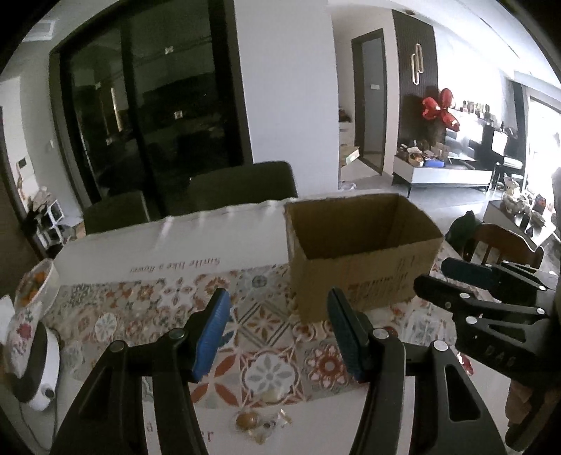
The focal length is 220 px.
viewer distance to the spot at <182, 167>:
137.6 cm
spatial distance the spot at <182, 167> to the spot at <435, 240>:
153.4 cm
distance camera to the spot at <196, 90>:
106.9 cm
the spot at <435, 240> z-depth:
25.0 cm
